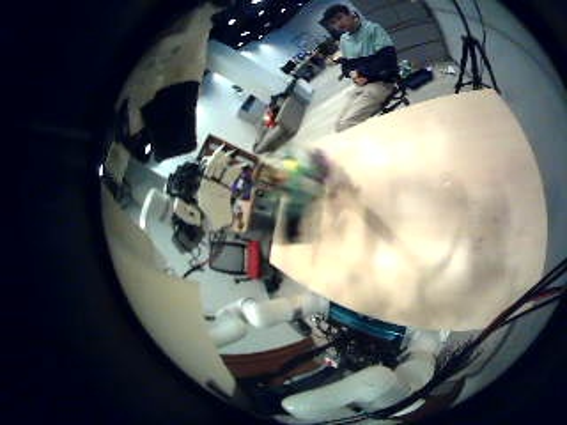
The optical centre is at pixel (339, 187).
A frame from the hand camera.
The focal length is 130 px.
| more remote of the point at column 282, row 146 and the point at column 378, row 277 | The point at column 282, row 146. |
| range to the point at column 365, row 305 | 1.1 ft. |
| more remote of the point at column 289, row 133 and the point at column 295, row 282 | The point at column 289, row 133. |
